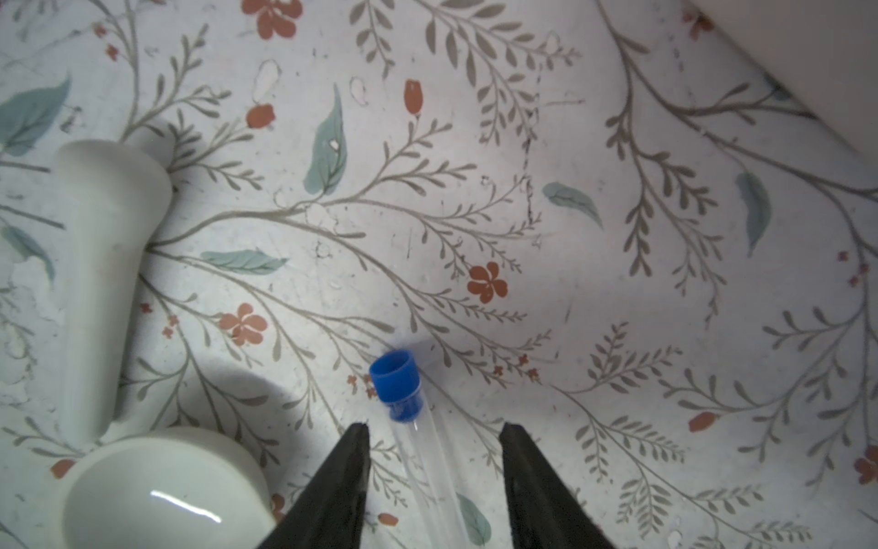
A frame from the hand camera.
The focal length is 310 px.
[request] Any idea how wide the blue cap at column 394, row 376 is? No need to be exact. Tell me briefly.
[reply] 15 millimetres, roughly.
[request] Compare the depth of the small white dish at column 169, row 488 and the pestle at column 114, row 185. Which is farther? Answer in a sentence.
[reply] The small white dish, it's more distant.
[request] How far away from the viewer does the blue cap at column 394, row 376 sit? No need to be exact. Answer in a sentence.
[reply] I'd estimate 101 millimetres.
